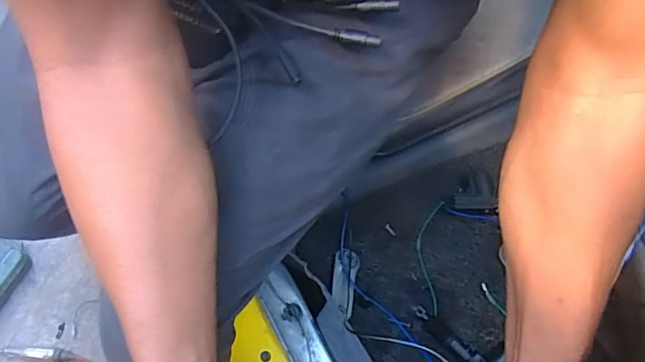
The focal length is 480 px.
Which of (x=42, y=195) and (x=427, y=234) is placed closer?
(x=42, y=195)

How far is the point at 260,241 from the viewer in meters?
0.36

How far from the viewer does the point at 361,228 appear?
68.7 centimetres

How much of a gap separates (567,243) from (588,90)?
0.10 meters

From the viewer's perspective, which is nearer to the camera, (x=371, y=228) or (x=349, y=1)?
(x=349, y=1)

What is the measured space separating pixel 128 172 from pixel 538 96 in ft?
0.92

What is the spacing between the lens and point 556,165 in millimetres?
345

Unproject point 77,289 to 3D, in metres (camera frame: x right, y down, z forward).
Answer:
(-0.441, 0.195, 0.809)

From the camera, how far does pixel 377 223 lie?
689 millimetres

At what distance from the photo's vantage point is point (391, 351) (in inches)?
24.37

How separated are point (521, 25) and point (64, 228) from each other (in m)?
0.53

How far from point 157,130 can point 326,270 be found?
429 mm

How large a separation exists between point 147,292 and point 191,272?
0.03 m

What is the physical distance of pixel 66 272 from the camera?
819mm

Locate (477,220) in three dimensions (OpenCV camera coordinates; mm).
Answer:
(207, 56, 690)

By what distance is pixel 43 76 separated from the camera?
250 millimetres

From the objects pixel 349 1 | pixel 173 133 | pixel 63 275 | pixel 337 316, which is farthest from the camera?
pixel 63 275

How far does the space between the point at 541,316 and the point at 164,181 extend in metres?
0.27

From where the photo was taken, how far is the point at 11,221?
487mm

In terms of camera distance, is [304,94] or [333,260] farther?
[333,260]

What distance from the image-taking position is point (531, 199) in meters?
0.35

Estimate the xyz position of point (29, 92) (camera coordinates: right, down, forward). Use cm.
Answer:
(-29.2, -8.9, 45.2)

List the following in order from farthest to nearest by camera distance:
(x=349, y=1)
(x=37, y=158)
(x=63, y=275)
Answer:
1. (x=63, y=275)
2. (x=37, y=158)
3. (x=349, y=1)
